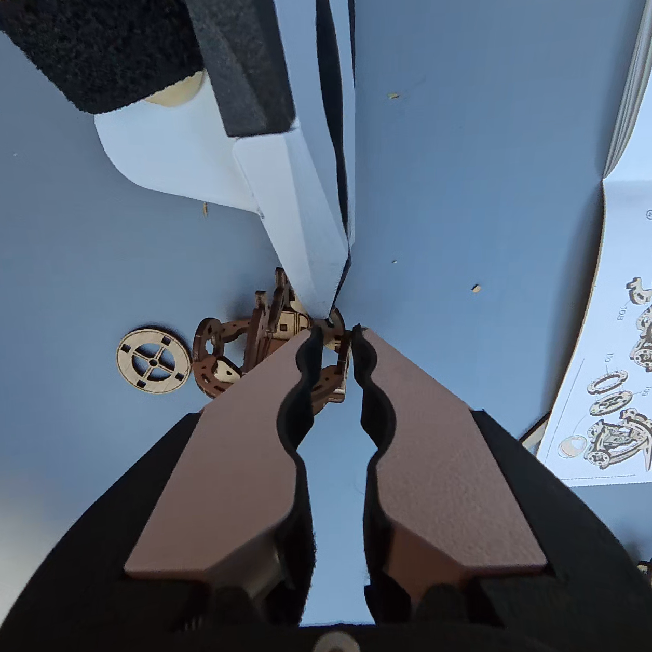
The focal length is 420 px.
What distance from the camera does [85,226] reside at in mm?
162

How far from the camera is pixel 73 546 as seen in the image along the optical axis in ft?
0.216

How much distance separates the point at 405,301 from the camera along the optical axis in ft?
0.578

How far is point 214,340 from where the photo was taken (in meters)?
0.158

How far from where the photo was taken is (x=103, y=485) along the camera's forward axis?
20.1cm

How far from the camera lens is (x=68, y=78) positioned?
0.297 ft

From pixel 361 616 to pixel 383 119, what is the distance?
26.7cm

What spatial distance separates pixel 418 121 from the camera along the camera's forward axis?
155 millimetres

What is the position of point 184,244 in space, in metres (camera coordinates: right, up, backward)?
(-0.053, 0.029, -0.166)

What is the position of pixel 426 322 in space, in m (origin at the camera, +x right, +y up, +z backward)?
(0.044, 0.000, -0.180)

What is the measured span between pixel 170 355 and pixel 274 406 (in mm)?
99

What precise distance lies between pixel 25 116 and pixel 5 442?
0.136 m

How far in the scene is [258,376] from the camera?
0.108 meters

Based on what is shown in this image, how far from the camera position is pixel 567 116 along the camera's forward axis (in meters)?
0.155

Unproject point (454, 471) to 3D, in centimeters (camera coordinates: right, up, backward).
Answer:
(2.5, -2.8, -7.7)

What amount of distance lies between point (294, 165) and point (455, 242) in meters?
0.095
